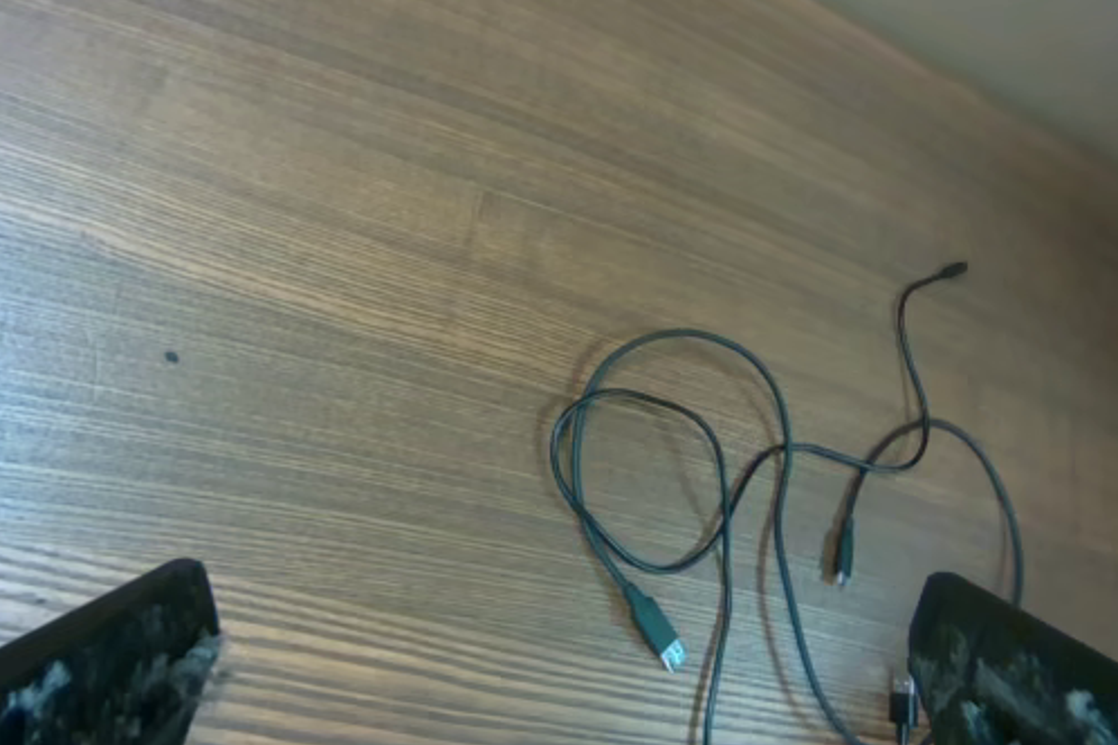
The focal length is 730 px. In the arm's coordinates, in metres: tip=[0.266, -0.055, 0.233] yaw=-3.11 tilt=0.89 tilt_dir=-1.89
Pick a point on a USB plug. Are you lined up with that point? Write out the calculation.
USB plug: pixel (654, 627)
Going straight down, the gripper lands at: (340, 612)
Gap right in the picture ~ 0.152 m
Gap up in the picture ~ -0.006 m
Picture right, in the arm's axes = (cos(yaw), sin(yaw)) = (cos(-3.11), sin(-3.11)) = (-1.000, -0.032)
Picture up, in the arm's axes = (-sin(yaw), cos(yaw)) = (0.032, -1.000)
Move = gap right * picture right + gap up * picture up = 0.152 * (-1.000, -0.032) + (-0.006) * (0.032, -1.000) = (-0.152, 0.001) m
New position = tip + move = (0.266, -0.055) + (-0.152, 0.001) = (0.114, -0.054) m
Length of the move = sqrt((-0.152)**2 + 0.001**2) = 0.152 m
Lined up (within 0.02 m)? 0.152 >= 0.02, so no
